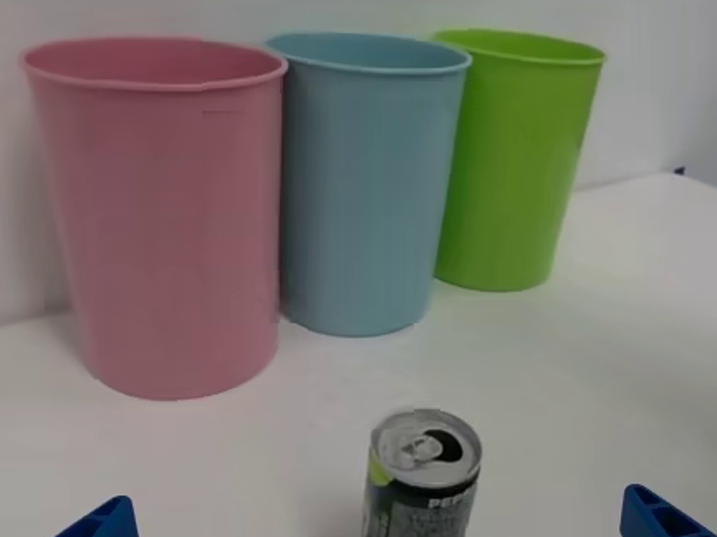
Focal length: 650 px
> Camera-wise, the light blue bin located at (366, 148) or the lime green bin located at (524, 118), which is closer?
the light blue bin
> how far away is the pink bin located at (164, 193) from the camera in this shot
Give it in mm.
391mm
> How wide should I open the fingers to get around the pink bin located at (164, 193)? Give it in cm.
14.3cm
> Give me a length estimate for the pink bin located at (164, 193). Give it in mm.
266mm
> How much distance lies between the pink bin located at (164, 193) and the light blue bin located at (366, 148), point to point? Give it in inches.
6.0in
